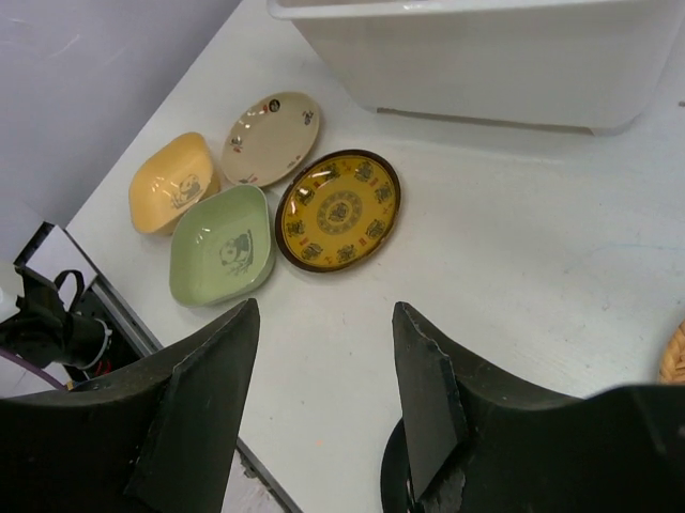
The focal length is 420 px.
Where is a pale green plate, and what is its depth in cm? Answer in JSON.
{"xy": [222, 248], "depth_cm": 52.9}
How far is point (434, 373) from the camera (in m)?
0.087
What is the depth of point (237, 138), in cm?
58.5
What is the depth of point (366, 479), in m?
0.352
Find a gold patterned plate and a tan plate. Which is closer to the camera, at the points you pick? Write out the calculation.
Gold patterned plate: at (336, 214), depth ≈ 46.9 cm
Tan plate: at (272, 136), depth ≈ 56.8 cm
Compare the depths: 46.9 < 56.8
Answer: gold patterned plate
